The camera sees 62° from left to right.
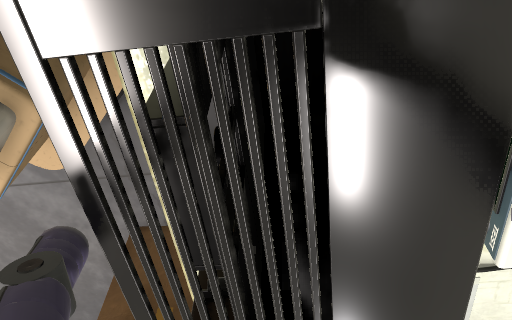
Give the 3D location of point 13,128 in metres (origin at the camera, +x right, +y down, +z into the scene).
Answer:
(-0.448, -0.058, 0.782)

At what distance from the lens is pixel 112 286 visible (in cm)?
135.9

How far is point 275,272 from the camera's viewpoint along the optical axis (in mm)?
142

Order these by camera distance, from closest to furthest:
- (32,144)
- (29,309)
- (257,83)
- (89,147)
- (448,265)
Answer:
(29,309) → (448,265) → (257,83) → (32,144) → (89,147)

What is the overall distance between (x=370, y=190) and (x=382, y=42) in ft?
0.142

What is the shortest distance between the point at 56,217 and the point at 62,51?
1.645 metres

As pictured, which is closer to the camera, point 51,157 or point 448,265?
point 448,265

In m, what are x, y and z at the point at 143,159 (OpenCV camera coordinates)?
(-0.374, -0.002, 1.409)

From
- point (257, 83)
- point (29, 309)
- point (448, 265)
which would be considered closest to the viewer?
point (29, 309)

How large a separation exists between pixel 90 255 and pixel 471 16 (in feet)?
5.871

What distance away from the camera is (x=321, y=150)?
0.330 meters

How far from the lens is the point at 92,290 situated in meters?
1.810

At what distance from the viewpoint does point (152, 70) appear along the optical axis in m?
0.102

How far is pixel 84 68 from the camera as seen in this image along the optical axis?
37.34 inches

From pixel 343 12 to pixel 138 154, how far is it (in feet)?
4.485

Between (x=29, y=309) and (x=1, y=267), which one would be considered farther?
(x=1, y=267)

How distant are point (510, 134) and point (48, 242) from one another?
13.3 cm

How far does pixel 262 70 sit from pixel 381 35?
0.268 metres

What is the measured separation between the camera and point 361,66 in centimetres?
10.0

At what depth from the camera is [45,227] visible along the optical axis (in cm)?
160.3

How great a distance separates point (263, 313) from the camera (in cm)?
15.6

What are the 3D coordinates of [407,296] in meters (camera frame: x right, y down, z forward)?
(0.053, 0.048, 0.147)

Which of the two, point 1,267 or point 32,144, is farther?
point 1,267
